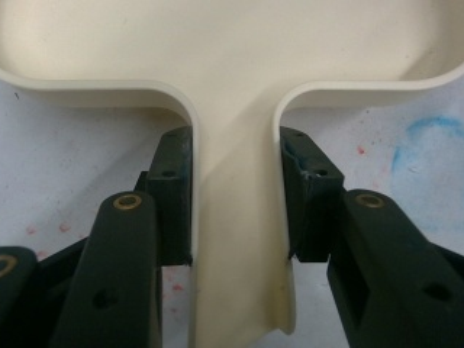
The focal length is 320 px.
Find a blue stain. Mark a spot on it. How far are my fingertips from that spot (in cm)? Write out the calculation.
Where the fingertips would meet: pixel (230, 160), depth: about 10.8 cm
Blue stain: pixel (441, 181), depth: about 13.4 cm
Ahead = object depth - fingertip depth = 13.4 - 10.8 = 2.6 cm
Right of the fingertips: about 9.2 cm
Down from the fingertips: about 0.8 cm
Straight-line distance = sqrt(ahead^2 + right^2 + down^2) = sqrt(2.6^2 + 9.2^2 + 0.8^2) = 9.6 cm
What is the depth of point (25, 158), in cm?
12.3
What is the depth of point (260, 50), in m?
0.121
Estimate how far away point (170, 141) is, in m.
0.095
